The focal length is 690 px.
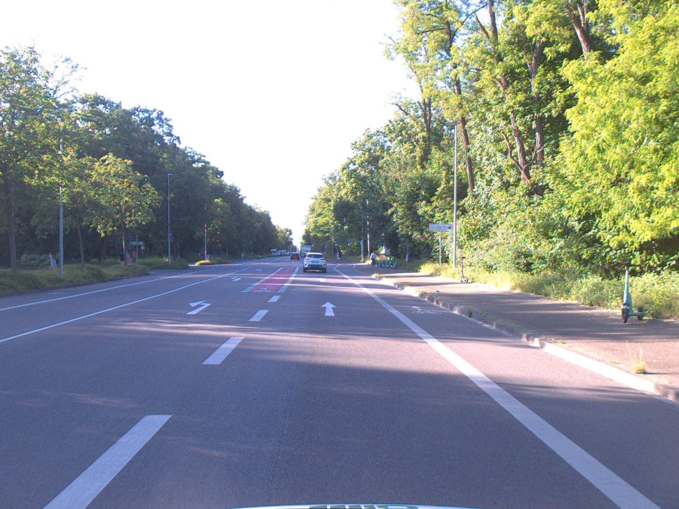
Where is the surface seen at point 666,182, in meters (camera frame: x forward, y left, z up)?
(16.01, -7.57, 1.60)

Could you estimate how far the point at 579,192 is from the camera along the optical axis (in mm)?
21986

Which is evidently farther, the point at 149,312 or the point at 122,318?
the point at 149,312

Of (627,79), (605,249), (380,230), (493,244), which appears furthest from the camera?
(380,230)

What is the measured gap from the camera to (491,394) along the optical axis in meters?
7.68

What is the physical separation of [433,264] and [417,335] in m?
32.1

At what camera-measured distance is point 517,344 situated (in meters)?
12.3

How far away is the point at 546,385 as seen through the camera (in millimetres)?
8206

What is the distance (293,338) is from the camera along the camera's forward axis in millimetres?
12264

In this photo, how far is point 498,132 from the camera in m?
38.6

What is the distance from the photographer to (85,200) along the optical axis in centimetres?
3702

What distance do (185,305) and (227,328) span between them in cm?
586

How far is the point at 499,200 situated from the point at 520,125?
4826mm

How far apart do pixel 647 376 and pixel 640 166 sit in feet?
33.7

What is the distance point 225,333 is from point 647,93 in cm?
1053

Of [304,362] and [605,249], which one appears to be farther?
[605,249]

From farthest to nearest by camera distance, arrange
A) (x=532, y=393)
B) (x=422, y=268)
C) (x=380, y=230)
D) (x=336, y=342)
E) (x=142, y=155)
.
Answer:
(x=142, y=155) > (x=380, y=230) > (x=422, y=268) > (x=336, y=342) > (x=532, y=393)

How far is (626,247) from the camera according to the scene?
69.3 feet

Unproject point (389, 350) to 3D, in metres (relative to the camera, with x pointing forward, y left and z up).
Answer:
(11.08, -0.80, -1.48)

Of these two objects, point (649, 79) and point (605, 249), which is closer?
point (649, 79)

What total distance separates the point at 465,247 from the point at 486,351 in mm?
25886

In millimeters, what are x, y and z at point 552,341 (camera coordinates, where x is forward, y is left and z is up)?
(12050, -3729, -1445)

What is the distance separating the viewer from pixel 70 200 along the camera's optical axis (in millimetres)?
32636
